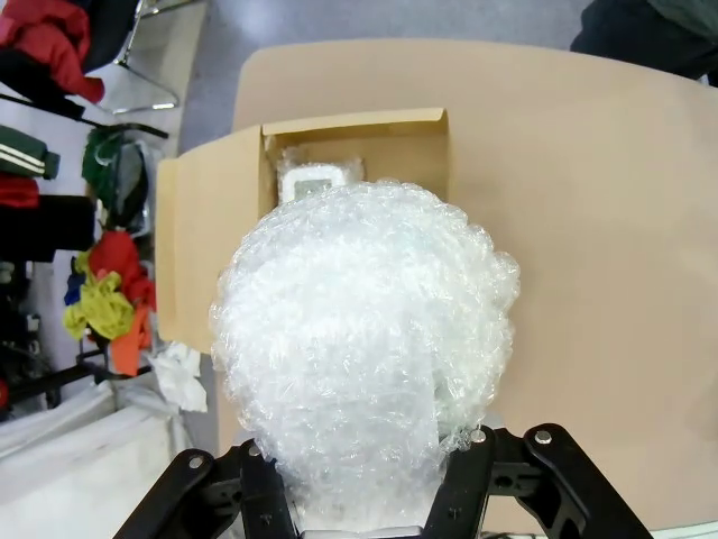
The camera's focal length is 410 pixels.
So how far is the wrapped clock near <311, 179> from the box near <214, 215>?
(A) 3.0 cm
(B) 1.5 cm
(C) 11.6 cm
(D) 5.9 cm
(C)
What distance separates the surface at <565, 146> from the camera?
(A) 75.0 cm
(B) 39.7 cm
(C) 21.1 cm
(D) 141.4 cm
(B)
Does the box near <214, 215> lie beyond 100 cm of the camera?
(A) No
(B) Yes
(A)
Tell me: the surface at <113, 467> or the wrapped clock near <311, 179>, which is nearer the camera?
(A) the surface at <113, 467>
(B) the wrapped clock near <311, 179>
(B)
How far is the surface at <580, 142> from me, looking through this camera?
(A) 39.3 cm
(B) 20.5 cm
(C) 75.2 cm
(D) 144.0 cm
(A)
